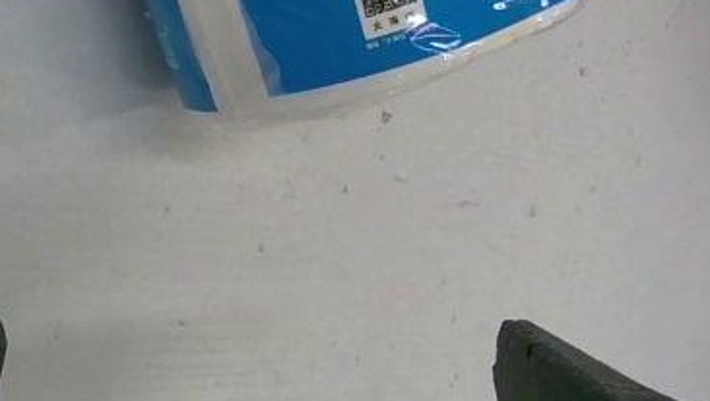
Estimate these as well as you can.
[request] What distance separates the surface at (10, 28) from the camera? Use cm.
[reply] Looks like 21.2 cm.
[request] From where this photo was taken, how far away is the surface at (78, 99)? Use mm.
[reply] Approximately 226 mm.
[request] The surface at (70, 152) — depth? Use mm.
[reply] I'd say 226 mm.
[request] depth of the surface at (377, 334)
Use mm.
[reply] 307 mm, roughly.
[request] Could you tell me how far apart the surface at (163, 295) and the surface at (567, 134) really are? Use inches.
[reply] It's about 8.0 in.
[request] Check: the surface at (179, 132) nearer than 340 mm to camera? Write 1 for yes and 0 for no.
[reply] 1
